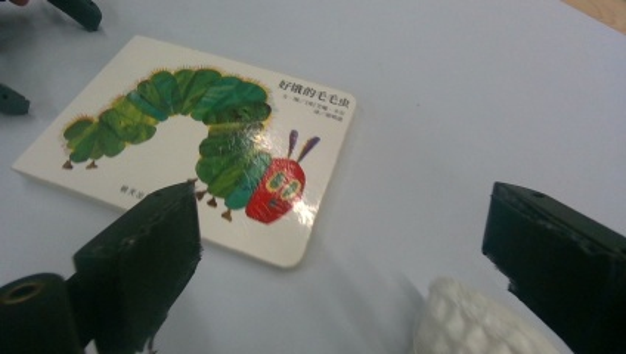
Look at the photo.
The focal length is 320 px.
The cover at [200, 148] is how far from the camera?
a: 0.13 metres b: 0.30 metres c: 0.08 metres d: 0.20 metres
Answer: d
Point [365, 258] is how far from the camera?
a: 0.18 metres b: 0.25 metres c: 0.13 metres d: 0.35 metres
Answer: a
Point [363, 198] is how far from the camera?
a: 0.20 metres b: 0.10 metres
Answer: a
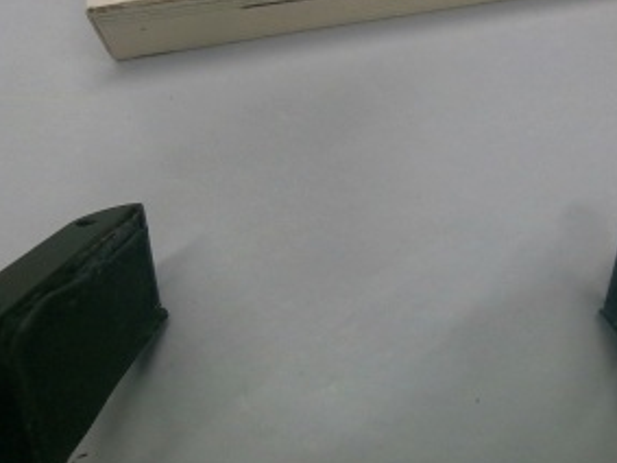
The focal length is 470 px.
The book at [328, 5] is how far from the camera?
a: 0.12 metres b: 0.05 metres c: 0.02 metres d: 0.01 metres
Answer: a
Point [81, 92] is how far from the camera?
a: 0.26 metres b: 0.06 metres c: 0.12 metres d: 0.03 metres
Answer: c
Point [445, 86] is how far from the camera?
a: 0.12 metres b: 0.06 metres
Answer: a
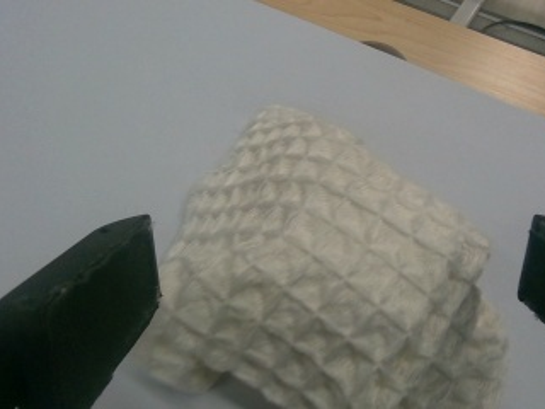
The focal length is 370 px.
Point [321, 104] is how far from the camera?
a: 0.22 metres b: 0.10 metres
Answer: a
Point [198, 307] is how far from the camera?
a: 0.13 metres b: 0.38 metres c: 0.18 metres d: 0.26 metres
Answer: a
Point [171, 121] is how far from the camera?
a: 0.36 metres b: 0.12 metres c: 0.21 metres
Answer: c
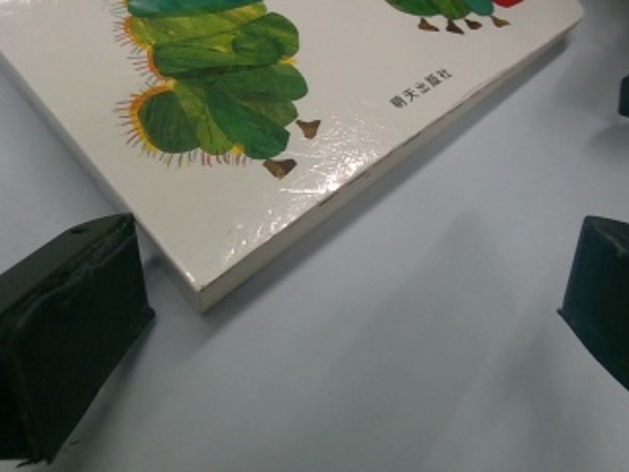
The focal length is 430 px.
Point [71, 413] is how far from the camera?
a: 0.30 metres b: 0.14 metres c: 0.65 metres d: 0.07 metres
Answer: d
The book at [305, 118] is how far from the camera?
a: 0.03 metres b: 0.02 metres c: 0.10 metres d: 0.06 metres
Answer: c
Point [358, 152] is how far from the camera?
a: 0.07 metres b: 0.10 metres
Answer: b
